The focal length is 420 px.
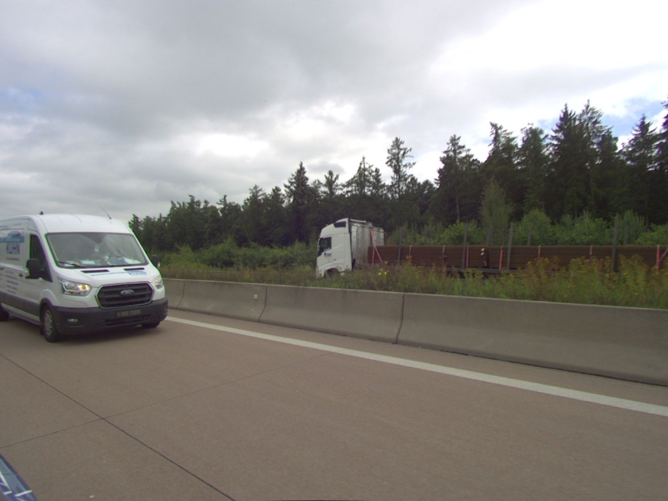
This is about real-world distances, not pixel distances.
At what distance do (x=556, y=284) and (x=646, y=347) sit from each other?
63.7 inches

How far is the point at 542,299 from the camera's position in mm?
6281

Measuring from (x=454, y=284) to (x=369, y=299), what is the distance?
4.80ft

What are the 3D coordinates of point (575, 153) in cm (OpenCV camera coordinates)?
(3775, -1471, 6631)

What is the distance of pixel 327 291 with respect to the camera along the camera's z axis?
8168 mm

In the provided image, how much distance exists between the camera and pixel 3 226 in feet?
35.8

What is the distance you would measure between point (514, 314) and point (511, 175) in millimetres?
74785

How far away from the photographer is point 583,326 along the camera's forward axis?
17.7ft

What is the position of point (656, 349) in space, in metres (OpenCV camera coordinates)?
(3.69, 1.10, 4.90)

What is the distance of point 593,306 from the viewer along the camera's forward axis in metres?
5.35

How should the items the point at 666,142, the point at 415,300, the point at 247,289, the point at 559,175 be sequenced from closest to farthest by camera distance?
the point at 415,300 → the point at 247,289 → the point at 666,142 → the point at 559,175

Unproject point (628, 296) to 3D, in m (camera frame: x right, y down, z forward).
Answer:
(3.84, 0.58, 5.58)

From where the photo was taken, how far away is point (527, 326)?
5784 mm

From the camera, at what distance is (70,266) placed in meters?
10.4

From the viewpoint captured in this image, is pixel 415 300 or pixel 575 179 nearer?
pixel 415 300

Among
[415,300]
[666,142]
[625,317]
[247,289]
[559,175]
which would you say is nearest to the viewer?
[625,317]

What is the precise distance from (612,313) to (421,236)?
54.5 feet

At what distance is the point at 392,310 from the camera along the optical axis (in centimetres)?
708

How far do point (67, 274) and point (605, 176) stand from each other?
7199 cm

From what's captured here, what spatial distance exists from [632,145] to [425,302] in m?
72.4

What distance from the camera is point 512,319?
596cm

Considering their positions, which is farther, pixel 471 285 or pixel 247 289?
pixel 247 289

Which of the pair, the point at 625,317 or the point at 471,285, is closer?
the point at 625,317
